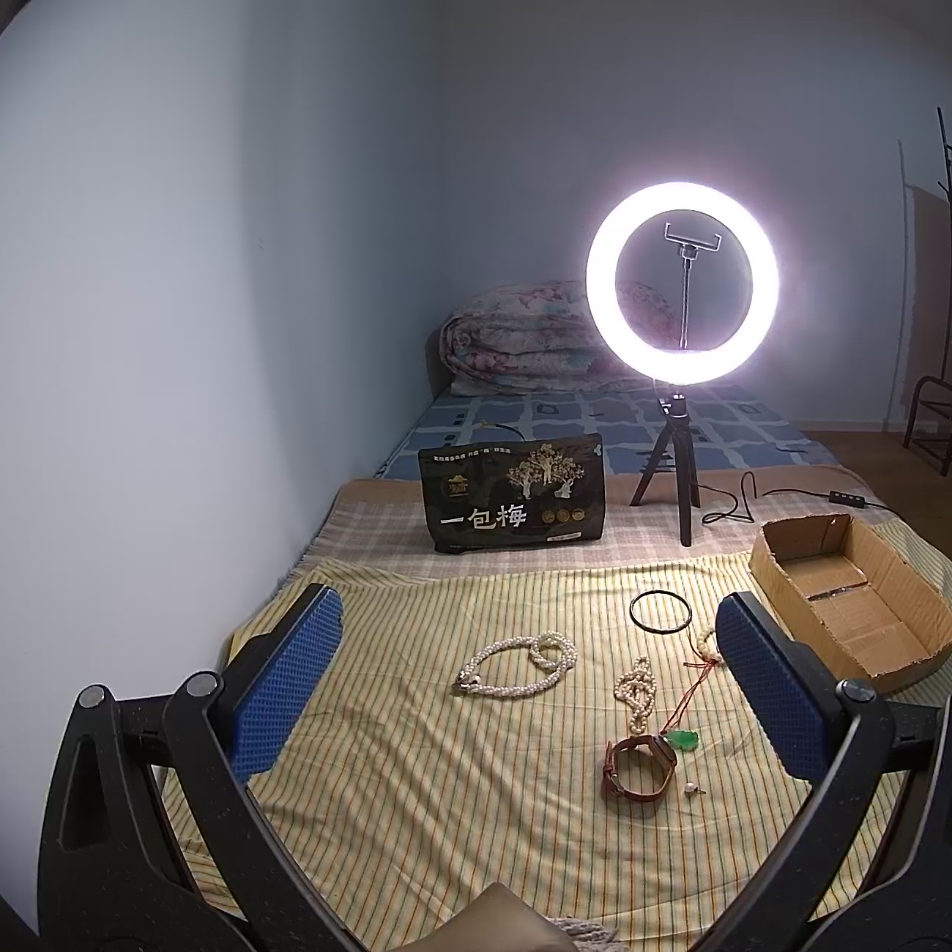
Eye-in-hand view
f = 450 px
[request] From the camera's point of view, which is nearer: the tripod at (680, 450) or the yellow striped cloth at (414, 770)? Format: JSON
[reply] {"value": "yellow striped cloth"}
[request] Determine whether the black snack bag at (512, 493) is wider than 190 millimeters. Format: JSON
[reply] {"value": false}
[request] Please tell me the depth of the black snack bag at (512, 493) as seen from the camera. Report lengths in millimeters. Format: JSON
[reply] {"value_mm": 583}
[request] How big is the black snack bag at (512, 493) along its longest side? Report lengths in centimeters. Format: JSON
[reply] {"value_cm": 23.9}
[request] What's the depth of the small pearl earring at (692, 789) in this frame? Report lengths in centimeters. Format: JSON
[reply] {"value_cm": 26.7}
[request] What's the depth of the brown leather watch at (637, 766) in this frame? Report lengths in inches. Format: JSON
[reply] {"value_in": 11.8}
